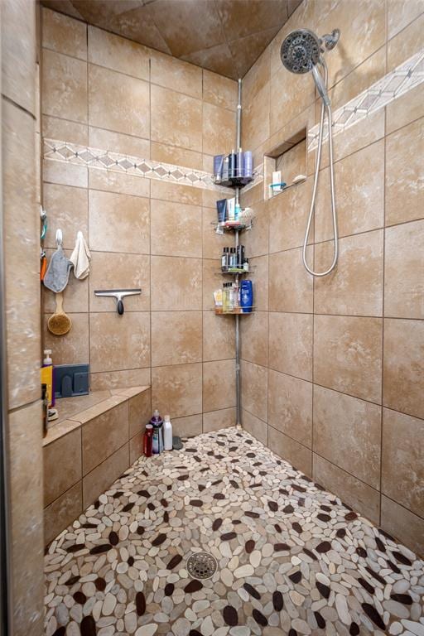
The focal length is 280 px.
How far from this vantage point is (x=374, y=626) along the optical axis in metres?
0.87

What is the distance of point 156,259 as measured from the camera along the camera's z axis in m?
1.92

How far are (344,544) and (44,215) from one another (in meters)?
2.17

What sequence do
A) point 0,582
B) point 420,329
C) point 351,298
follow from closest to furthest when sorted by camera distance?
point 0,582, point 420,329, point 351,298

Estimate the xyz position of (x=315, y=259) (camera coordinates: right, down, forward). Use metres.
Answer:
(0.56, -0.32, 1.52)

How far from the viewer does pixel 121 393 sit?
1763mm

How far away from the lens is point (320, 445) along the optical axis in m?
1.51

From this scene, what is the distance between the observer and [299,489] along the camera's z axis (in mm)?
1495

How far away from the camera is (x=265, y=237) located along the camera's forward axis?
6.25ft

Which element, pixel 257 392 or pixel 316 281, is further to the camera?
pixel 257 392

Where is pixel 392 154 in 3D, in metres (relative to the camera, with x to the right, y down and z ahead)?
(0.74, -0.67, 1.14)

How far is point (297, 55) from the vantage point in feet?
4.16

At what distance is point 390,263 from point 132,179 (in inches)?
62.6

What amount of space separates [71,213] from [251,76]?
1.61m

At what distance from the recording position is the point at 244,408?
7.17 ft

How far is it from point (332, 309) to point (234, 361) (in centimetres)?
99

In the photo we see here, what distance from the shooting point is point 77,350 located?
5.69 ft

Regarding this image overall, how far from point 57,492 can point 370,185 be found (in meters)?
1.93

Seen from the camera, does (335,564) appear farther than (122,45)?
No

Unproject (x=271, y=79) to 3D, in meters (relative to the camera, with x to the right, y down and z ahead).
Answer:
(0.39, -1.55, 1.82)

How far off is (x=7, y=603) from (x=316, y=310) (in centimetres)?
149

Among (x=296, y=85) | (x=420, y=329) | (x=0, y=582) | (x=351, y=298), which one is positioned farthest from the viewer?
(x=296, y=85)

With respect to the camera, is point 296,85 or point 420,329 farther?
point 296,85
